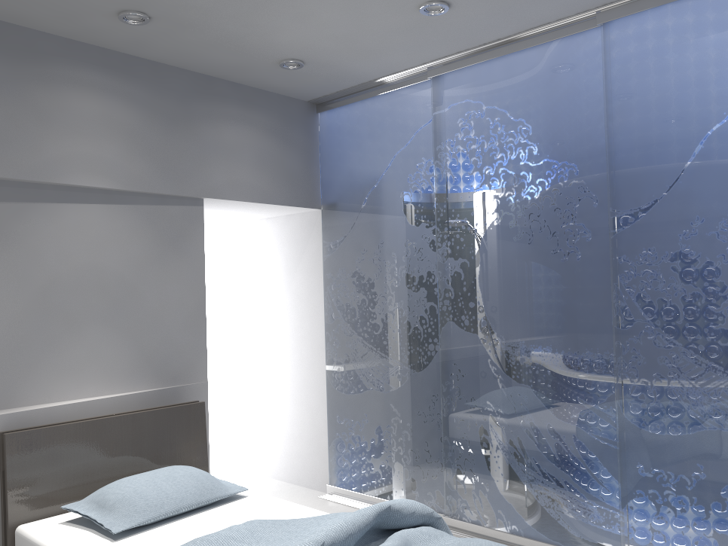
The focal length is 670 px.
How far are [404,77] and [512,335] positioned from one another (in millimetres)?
1747

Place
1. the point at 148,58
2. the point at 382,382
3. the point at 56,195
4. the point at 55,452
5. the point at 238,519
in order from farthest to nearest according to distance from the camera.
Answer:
1. the point at 382,382
2. the point at 148,58
3. the point at 56,195
4. the point at 55,452
5. the point at 238,519

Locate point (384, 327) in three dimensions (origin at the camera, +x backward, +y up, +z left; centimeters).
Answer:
(-428, -35, -13)

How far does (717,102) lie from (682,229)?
1.85 ft

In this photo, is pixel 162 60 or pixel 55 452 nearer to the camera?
pixel 55 452

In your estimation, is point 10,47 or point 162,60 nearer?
point 10,47

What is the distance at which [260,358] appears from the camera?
522 centimetres

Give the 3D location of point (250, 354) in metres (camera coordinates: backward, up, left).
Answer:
(-5.31, -0.65, 0.90)

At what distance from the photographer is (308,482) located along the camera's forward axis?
4.83 meters

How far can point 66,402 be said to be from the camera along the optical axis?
336 centimetres

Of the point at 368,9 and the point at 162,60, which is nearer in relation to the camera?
the point at 368,9

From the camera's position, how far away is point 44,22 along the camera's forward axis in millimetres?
3231

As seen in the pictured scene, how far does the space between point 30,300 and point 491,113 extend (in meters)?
2.59

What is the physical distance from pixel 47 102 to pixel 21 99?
12cm

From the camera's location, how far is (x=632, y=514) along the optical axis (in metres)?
3.13

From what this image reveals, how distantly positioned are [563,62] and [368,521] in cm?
242

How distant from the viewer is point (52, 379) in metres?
3.37

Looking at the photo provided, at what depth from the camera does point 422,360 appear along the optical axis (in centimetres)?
407

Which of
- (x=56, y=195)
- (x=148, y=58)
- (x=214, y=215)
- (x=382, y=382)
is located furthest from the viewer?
(x=214, y=215)

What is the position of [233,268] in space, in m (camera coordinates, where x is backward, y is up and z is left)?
(-5.47, 0.04, 1.07)

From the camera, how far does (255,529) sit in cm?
265

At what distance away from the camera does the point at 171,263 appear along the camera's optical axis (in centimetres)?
387

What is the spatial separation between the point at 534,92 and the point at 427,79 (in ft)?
2.51
